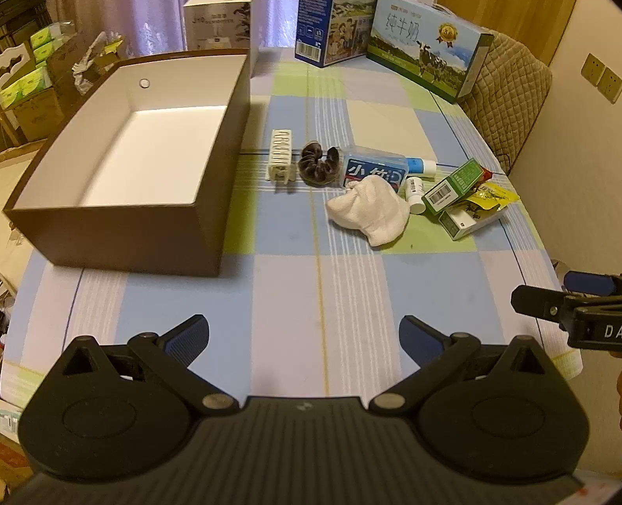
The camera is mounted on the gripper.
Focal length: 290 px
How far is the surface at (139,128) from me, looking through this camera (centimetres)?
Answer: 41.5 centimetres
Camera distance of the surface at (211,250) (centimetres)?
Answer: 25.9 centimetres
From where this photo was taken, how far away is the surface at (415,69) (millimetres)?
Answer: 576 millimetres
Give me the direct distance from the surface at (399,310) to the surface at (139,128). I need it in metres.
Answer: 0.500 metres
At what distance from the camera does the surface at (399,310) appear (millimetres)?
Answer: 299 millimetres
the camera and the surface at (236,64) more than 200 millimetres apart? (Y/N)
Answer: Y
